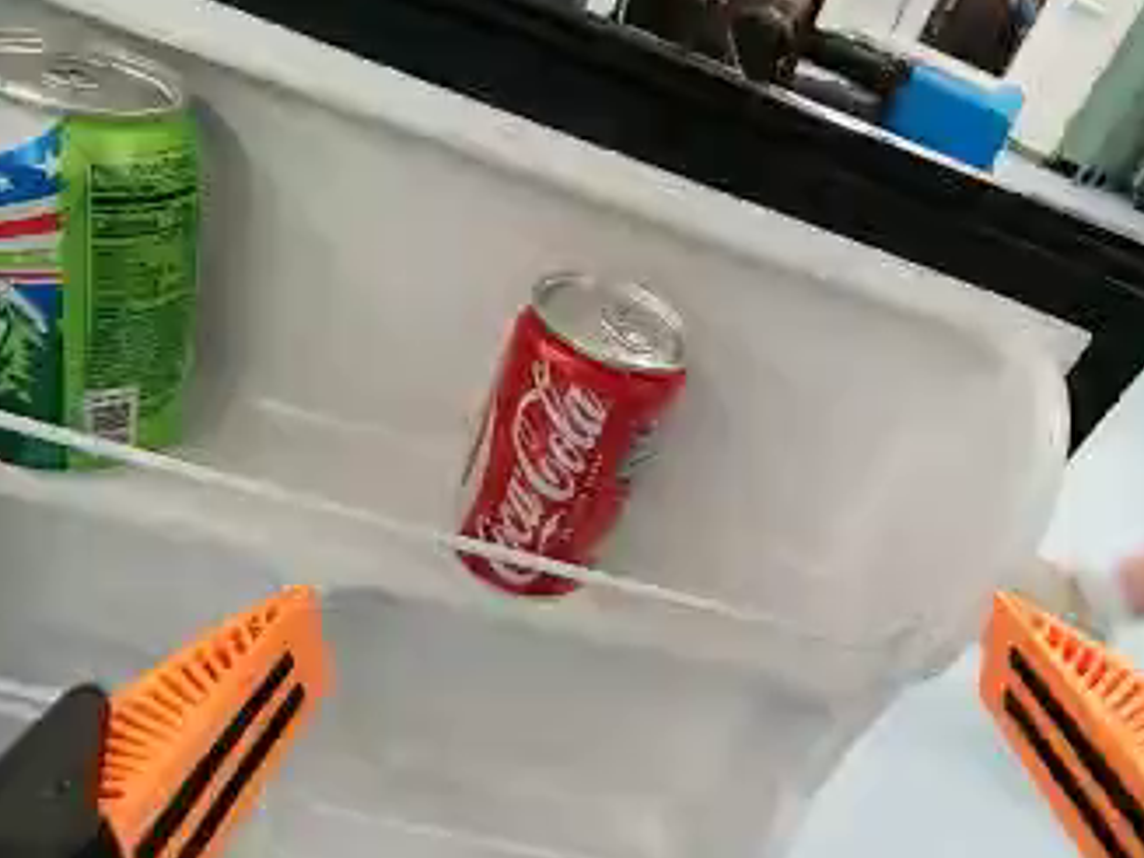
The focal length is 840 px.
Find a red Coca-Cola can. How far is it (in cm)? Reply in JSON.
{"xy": [585, 386], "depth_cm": 24.3}
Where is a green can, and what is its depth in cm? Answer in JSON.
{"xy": [64, 159], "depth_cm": 20.6}
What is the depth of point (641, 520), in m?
0.34
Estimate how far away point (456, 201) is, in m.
0.27
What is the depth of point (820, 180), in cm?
26.8
